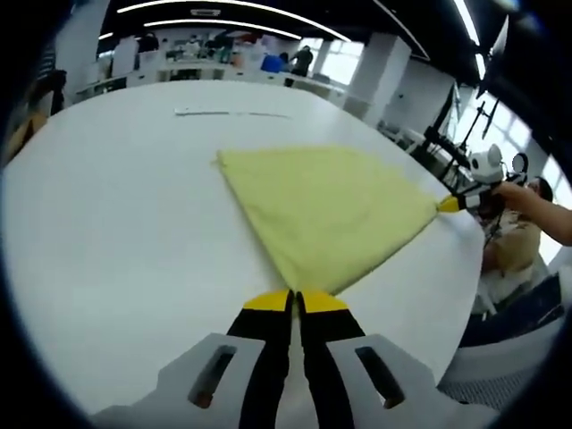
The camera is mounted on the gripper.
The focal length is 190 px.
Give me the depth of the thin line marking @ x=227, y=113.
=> Depth: 37.1 cm.
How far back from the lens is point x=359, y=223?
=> Depth: 20.9 cm.
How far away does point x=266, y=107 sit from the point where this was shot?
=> Somewhere near 46.9 cm.
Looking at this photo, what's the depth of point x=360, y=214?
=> About 22.2 cm.
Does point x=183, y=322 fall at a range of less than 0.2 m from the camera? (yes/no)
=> yes
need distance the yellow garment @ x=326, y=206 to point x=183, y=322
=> It comes to 18.2 cm.
